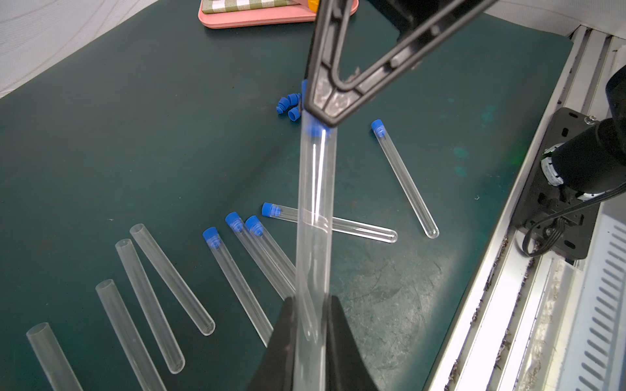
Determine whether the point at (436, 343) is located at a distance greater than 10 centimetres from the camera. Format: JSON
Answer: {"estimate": true}
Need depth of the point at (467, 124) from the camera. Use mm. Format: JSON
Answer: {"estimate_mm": 307}
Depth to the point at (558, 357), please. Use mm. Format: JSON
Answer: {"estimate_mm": 202}
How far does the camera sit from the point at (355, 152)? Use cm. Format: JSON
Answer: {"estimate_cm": 29.5}
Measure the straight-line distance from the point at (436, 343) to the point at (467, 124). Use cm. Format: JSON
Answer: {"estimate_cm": 26.4}
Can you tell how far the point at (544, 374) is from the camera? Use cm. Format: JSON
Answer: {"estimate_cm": 19.8}
